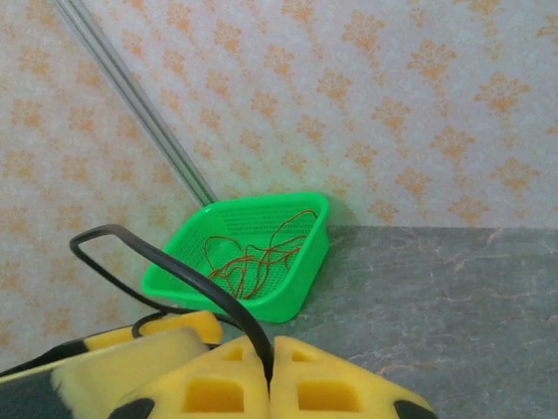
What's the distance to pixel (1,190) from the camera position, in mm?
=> 634 millimetres
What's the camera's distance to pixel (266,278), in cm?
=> 76.0 centimetres
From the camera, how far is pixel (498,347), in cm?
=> 46.7 centimetres
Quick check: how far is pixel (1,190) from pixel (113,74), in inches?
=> 11.8 inches
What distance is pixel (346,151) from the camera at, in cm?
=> 65.7 centimetres
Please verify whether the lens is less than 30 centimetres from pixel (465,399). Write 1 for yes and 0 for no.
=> 0
